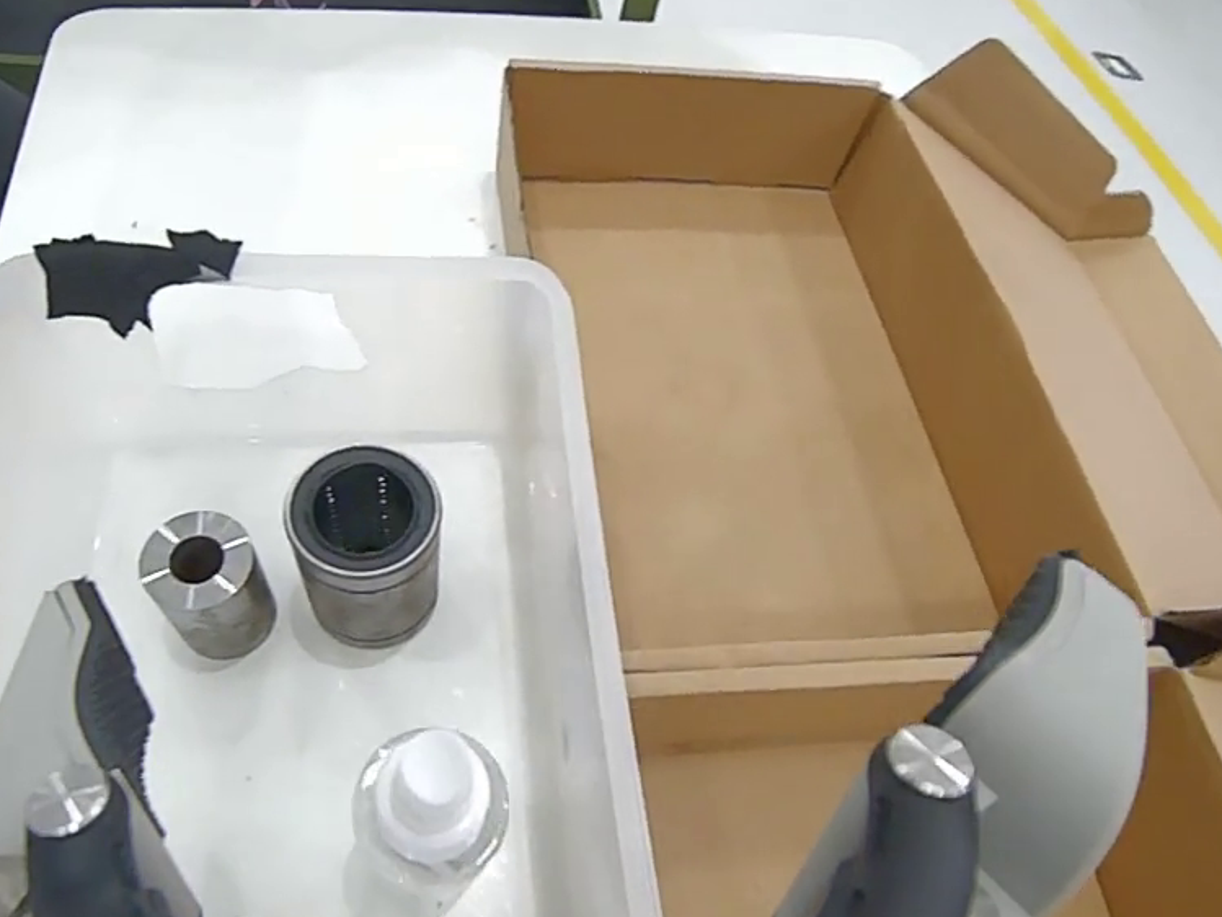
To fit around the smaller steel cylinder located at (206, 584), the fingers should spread 3.7 centimeters.
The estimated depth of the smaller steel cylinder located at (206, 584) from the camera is 26.4 centimeters.
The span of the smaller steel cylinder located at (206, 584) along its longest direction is 5.9 centimeters.
